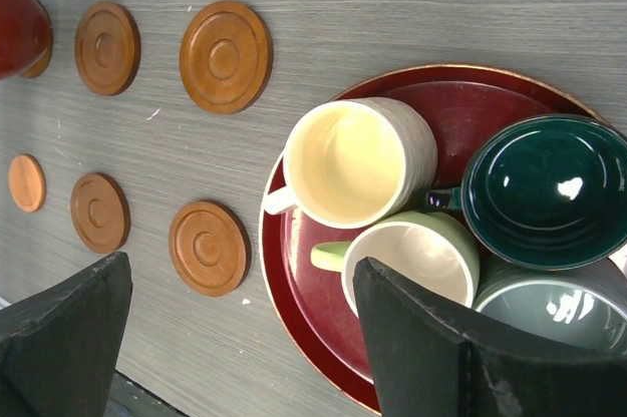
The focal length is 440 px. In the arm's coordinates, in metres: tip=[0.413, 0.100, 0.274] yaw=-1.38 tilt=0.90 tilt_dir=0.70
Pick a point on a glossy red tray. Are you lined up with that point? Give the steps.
Glossy red tray: pixel (469, 99)
Going straight down, the gripper lands at: (379, 208)
Offset right in the picture ≈ 0.046 m
Offset up in the picture ≈ 0.078 m
Picture right, in the arm's axes = (cos(yaw), sin(yaw)) = (cos(-1.38), sin(-1.38)) = (0.190, -0.982)
Picture up, in the arm's axes = (-sin(yaw), cos(yaw)) = (0.982, 0.190)
Move = offset right × picture right + offset up × picture up = 0.046 × (0.190, -0.982) + 0.078 × (0.982, 0.190) = (0.085, -0.030) m
New position = tip + move = (0.413, 0.100) + (0.085, -0.030) = (0.498, 0.070) m
Distance to move = √(0.085² + (-0.030)²) = 0.090 m
Lined up (within 0.02 m)? 0.090 ≥ 0.02, so no
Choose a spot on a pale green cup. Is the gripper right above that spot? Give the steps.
Pale green cup: pixel (422, 244)
Going straight down, the gripper lands at: (379, 208)
Offset right in the picture ≈ 0.031 m
Offset up in the picture ≈ -0.021 m
Picture right, in the arm's axes = (cos(yaw), sin(yaw)) = (cos(-1.38), sin(-1.38)) = (0.190, -0.982)
Picture up, in the arm's axes = (-sin(yaw), cos(yaw)) = (0.982, 0.190)
Move = offset right × picture right + offset up × picture up = 0.031 × (0.190, -0.982) + (-0.021) × (0.982, 0.190) = (-0.015, -0.034) m
New position = tip + move = (0.413, 0.100) + (-0.015, -0.034) = (0.398, 0.066) m
Distance to move = √((-0.015)² + (-0.034)²) = 0.037 m
Lined up (within 0.02 m)? 0.037 ≥ 0.02, so no
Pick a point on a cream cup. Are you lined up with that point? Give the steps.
Cream cup: pixel (360, 146)
Going straight down, the gripper lands at: (379, 208)
Offset right in the picture ≈ -0.033 m
Offset up in the picture ≈ 0.042 m
Picture right, in the arm's axes = (cos(yaw), sin(yaw)) = (cos(-1.38), sin(-1.38)) = (0.190, -0.982)
Picture up, in the arm's axes = (-sin(yaw), cos(yaw)) = (0.982, 0.190)
Move = offset right × picture right + offset up × picture up = -0.033 × (0.190, -0.982) + 0.042 × (0.982, 0.190) = (0.035, 0.040) m
New position = tip + move = (0.413, 0.100) + (0.035, 0.040) = (0.448, 0.140) m
Distance to move = √(0.035² + 0.040²) = 0.053 m
Lined up (within 0.02 m)? 0.053 ≥ 0.02, so no
